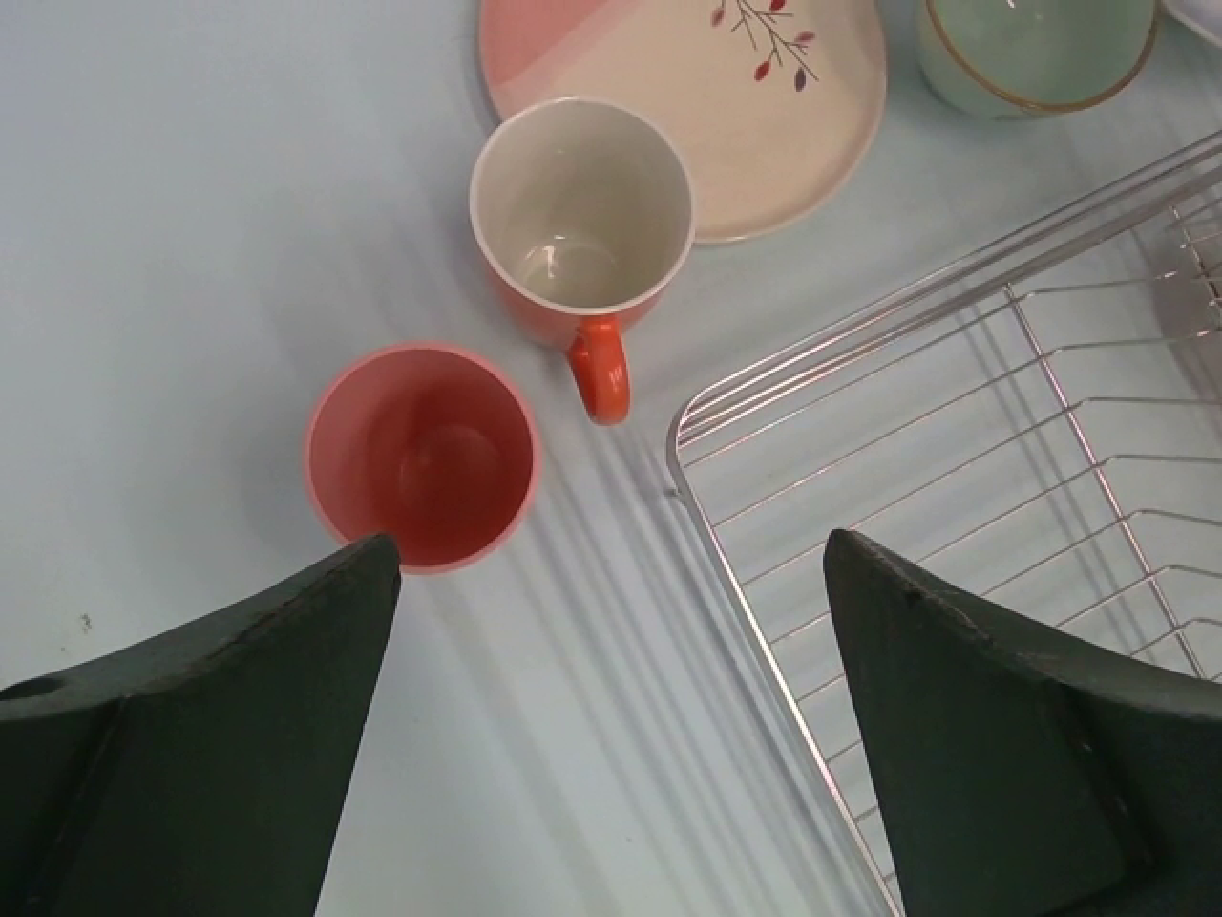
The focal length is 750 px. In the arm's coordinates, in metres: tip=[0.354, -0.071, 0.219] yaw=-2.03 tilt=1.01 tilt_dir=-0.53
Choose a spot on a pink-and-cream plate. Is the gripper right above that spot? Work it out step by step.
Pink-and-cream plate: pixel (766, 90)
Spot straight below the gripper: (566, 557)
Error right in the image ≈ 0.103 m
Error up in the image ≈ 0.238 m
Image right, in the arm's axes = (cos(yaw), sin(yaw)) = (cos(-2.03), sin(-2.03)) = (-0.443, -0.896)
Image up, in the arm's axes = (-sin(yaw), cos(yaw)) = (0.896, -0.443)
Move = error right × image right + error up × image up = 0.103 × (-0.443, -0.896) + 0.238 × (0.896, -0.443) = (0.168, -0.198) m
Goal = tip + move = (0.354, -0.071) + (0.168, -0.198) = (0.522, -0.269) m
Length of the move = √(0.168² + (-0.198)²) = 0.260 m
Lined up (within 0.02 m)? 0.260 ≥ 0.02, so no
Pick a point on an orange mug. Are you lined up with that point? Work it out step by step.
Orange mug: pixel (583, 201)
Spot straight below the gripper: (566, 557)
Error right in the image ≈ 0.006 m
Error up in the image ≈ 0.157 m
Image right, in the arm's axes = (cos(yaw), sin(yaw)) = (cos(-2.03), sin(-2.03)) = (-0.443, -0.896)
Image up, in the arm's axes = (-sin(yaw), cos(yaw)) = (0.896, -0.443)
Move = error right × image right + error up × image up = 0.006 × (-0.443, -0.896) + 0.157 × (0.896, -0.443) = (0.138, -0.075) m
Goal = tip + move = (0.354, -0.071) + (0.138, -0.075) = (0.492, -0.146) m
Length of the move = √(0.138² + (-0.075)²) = 0.157 m
Lined up (within 0.02 m)? 0.157 ≥ 0.02, so no
